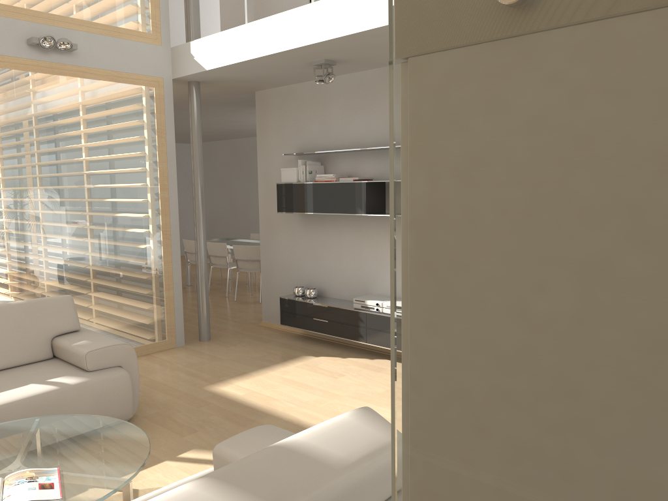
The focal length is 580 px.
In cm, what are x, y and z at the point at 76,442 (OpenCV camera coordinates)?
(-128, 96, 289)

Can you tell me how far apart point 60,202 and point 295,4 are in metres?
3.07

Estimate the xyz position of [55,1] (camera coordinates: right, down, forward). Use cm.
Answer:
(-235, -210, 487)

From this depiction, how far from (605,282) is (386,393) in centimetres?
437

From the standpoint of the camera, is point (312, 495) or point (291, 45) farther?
point (291, 45)

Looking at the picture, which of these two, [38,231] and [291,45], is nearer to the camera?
[291,45]

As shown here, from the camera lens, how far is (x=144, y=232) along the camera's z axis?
18.4 ft

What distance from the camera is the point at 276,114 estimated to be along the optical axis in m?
6.36

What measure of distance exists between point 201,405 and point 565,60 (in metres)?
4.38

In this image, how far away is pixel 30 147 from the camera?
480 centimetres

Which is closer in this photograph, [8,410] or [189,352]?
[8,410]

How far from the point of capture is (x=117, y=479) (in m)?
2.51

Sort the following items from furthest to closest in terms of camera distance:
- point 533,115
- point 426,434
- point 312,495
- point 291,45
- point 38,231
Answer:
point 38,231 > point 291,45 > point 312,495 > point 426,434 > point 533,115

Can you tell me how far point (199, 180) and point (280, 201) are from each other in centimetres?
86

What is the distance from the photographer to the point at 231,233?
13302 millimetres

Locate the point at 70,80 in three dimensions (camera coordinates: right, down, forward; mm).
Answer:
(-2279, -1471, 5008)

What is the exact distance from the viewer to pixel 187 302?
8292 millimetres

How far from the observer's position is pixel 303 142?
612cm

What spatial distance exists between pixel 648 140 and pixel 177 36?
9.70 m

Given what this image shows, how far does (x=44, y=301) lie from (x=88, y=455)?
182 centimetres

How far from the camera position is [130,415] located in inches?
155

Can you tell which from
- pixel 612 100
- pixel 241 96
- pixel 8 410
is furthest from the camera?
pixel 241 96

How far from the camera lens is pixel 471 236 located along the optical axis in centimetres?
35
